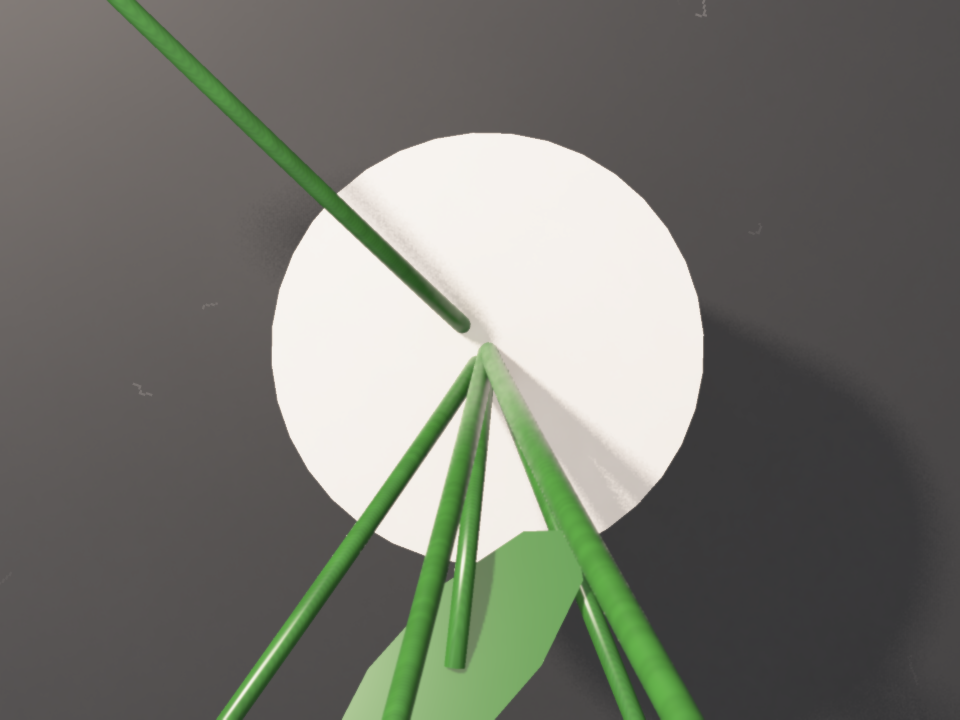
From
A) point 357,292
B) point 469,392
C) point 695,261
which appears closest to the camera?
point 469,392

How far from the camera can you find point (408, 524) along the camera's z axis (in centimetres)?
43.2

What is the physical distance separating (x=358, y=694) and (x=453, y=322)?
0.089 meters

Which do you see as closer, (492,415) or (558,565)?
(558,565)

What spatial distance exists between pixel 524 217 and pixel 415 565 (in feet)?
0.405

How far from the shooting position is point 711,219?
0.514m

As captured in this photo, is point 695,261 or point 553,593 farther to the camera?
point 695,261

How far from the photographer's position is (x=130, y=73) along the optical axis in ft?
1.685

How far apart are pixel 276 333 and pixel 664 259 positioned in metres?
0.085

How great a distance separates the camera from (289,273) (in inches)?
16.96

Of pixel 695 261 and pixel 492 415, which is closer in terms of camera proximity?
pixel 492 415

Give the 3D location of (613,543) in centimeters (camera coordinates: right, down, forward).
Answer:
(3.5, 4.7, 51.7)

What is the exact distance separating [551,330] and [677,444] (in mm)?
37

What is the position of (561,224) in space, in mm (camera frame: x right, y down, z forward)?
(18, -29, 430)

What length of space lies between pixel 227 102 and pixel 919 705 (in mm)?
253

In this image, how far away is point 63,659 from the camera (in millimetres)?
518

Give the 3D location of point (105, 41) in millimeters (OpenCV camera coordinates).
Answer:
(-96, -82, 513)

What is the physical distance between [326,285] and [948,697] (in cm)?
20.5

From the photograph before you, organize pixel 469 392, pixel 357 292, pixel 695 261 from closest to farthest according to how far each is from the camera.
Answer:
pixel 469 392 → pixel 357 292 → pixel 695 261

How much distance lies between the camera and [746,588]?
0.517 meters

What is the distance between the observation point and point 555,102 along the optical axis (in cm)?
51.4

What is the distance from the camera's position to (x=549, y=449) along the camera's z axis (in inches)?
11.12

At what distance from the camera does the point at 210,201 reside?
0.514 m
